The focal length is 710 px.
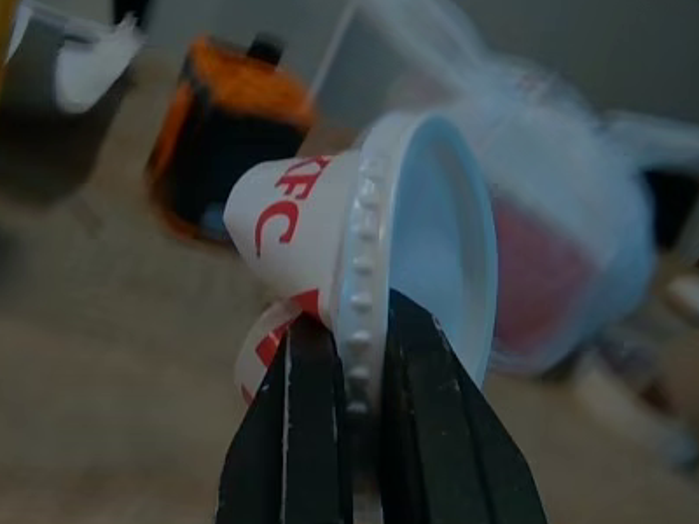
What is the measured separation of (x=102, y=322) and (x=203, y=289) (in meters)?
0.06

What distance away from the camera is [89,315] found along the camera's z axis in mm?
290

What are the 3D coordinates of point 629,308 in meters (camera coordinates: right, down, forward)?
(0.160, 0.026, 0.426)

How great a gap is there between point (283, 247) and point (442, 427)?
0.04 meters

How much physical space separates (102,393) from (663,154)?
1.236 ft

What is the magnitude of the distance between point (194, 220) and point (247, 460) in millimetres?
303

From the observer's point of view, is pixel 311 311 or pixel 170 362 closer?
pixel 311 311

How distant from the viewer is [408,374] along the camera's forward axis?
0.08 m

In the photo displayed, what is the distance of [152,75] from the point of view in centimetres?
52.0

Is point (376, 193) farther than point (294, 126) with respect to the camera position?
No

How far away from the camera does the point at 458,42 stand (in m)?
0.44

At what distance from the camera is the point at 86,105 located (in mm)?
338

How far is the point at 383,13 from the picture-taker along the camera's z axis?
44.0 centimetres

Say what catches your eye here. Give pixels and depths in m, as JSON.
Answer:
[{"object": "small KFC cup", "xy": [369, 250], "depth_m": 0.092}]

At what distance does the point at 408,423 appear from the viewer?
7.8 centimetres

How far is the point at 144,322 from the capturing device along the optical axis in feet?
0.99

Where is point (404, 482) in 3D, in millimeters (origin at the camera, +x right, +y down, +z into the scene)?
(5, 22, 75)

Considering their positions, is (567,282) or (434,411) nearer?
(434,411)
